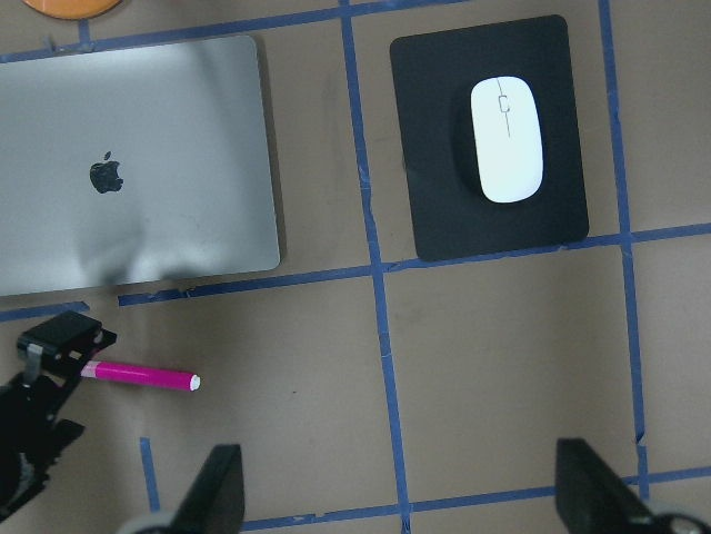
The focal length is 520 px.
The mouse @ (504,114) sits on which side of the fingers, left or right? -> right
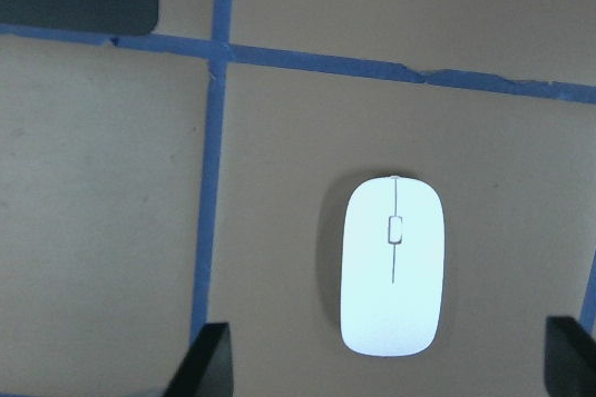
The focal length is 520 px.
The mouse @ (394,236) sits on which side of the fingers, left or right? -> right
